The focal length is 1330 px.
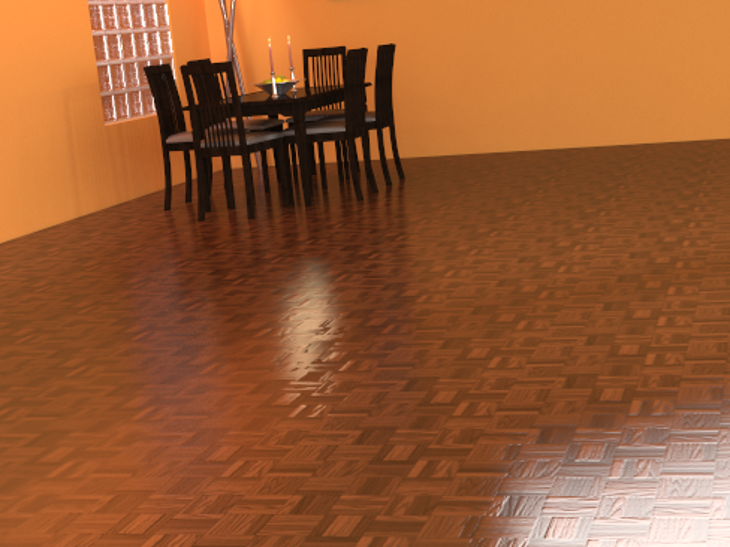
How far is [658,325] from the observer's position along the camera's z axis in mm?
3814

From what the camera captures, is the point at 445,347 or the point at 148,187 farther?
the point at 148,187

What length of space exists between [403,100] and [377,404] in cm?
598

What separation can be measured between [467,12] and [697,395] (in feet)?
19.9

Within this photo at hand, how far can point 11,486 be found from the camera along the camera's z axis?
2964mm

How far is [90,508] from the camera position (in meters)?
2.76

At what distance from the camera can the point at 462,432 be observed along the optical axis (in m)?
3.01

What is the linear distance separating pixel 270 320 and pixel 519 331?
91 cm

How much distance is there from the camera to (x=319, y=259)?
215 inches

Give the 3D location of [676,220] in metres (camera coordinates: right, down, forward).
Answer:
(1.33, -0.23, 5.57)

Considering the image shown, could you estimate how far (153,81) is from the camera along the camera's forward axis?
24.3 ft

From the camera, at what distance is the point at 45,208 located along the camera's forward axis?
23.8 ft

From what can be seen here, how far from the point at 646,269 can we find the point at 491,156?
423 centimetres

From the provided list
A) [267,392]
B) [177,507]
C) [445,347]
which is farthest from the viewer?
[445,347]

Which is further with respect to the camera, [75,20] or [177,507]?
[75,20]

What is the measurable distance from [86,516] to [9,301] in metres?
2.63

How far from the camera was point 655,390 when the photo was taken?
318 centimetres

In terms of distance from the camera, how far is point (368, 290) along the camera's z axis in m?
4.73

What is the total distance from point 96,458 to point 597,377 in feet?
4.08

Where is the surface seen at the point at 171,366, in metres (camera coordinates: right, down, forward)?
(-0.56, 0.27, 3.90)

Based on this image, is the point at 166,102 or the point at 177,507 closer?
the point at 177,507

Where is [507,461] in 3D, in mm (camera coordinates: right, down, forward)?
(302, 397, 2786)

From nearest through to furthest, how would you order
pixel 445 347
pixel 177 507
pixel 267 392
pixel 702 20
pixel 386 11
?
pixel 177 507 → pixel 267 392 → pixel 445 347 → pixel 702 20 → pixel 386 11
